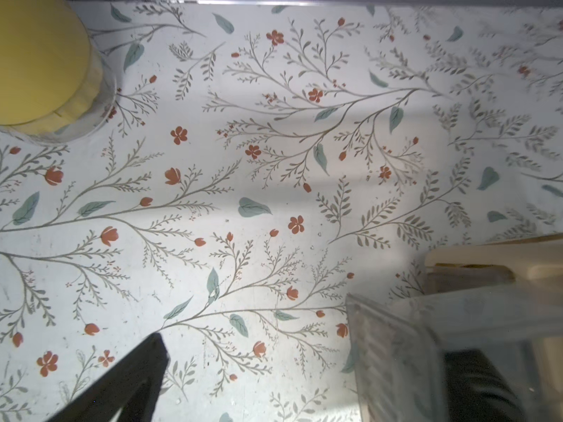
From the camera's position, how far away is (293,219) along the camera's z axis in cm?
23.1

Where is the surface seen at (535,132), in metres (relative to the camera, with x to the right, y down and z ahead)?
(0.292, -0.085, 0.276)

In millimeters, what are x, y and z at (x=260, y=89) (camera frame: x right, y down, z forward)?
(-22, -120, 249)

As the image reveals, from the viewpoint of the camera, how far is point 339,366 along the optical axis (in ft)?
0.706

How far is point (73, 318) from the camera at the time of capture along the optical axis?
0.199 metres

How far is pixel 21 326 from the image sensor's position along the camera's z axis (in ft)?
0.635

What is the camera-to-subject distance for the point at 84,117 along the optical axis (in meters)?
0.202

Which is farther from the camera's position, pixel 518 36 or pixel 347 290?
pixel 518 36

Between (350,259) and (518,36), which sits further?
(518,36)

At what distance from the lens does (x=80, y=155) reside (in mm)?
219

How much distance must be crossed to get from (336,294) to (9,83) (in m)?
0.279

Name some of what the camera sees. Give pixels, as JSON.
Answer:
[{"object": "drawer", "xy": [397, 347]}]

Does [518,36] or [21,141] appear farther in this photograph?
[518,36]

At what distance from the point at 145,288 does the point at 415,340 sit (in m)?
0.207

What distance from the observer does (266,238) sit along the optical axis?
0.742ft

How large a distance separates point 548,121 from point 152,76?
44.6 cm

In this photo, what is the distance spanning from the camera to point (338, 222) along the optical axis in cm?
23.6

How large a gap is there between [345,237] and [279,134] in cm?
11.8
